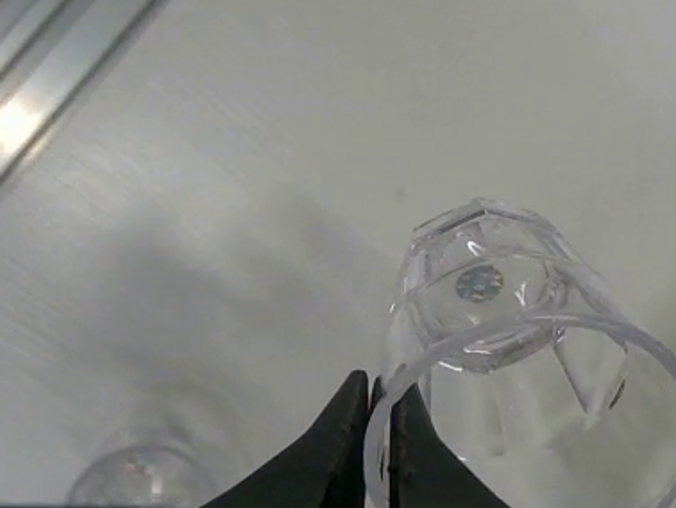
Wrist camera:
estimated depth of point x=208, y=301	37.4 cm
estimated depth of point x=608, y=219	43.4 cm
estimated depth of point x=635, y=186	43.9 cm
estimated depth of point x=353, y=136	39.2 cm
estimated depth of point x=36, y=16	35.6 cm
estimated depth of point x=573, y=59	42.6 cm
